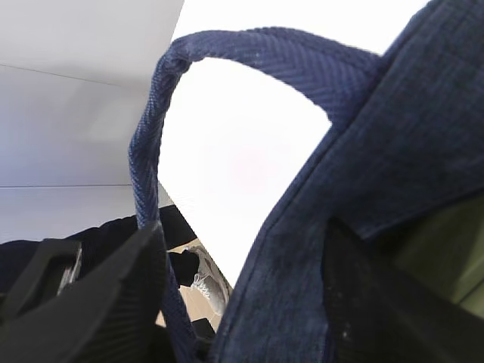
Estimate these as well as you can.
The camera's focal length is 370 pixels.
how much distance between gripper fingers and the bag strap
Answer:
6.2 cm
